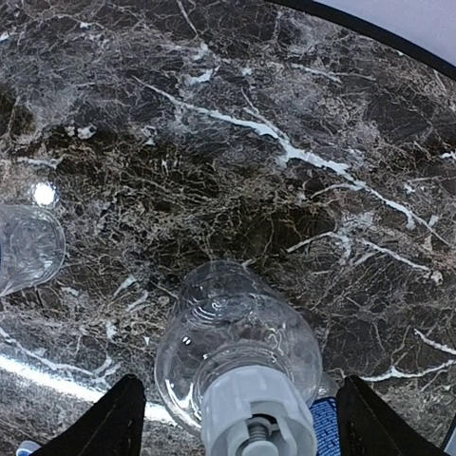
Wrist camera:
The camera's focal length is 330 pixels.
If the lens is focused on the bottle near (4, 249), should I tell the photographer to turn the focus farther or nearer to sharpen the white cap near (255, 396)?
[A] nearer [B] farther
A
Which should a helper touch first if told to work through the objects from right to left in this photo, the bottle near (4, 249) or the white cap near (255, 396)?
[A] the bottle [B] the white cap
B
Which is safer from a crop that removes the bottom part of the photo, the bottle near (4, 249) or the white cap near (255, 396)?
[A] the white cap [B] the bottle
B
Suppose the white cap near (255, 396) and the bottle near (4, 249) trade spots. Would the white cap near (255, 396) then be the one farther left in the image?
[A] no [B] yes
B
If a waterline drawn on the image rose steadily from its bottom edge, which of the bottle near (4, 249) or the white cap near (255, 396) would it reach first?
[A] the white cap [B] the bottle
A
